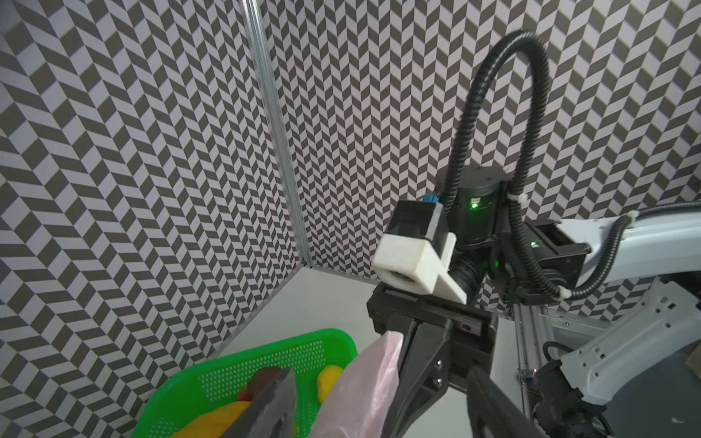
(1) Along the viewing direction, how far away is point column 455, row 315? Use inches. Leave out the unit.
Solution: 7.2
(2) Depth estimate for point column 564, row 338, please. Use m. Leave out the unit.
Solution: 0.624
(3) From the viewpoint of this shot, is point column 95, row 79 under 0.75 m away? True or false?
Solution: True.
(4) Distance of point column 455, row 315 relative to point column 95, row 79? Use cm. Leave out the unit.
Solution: 59.4
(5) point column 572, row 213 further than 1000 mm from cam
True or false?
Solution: False.
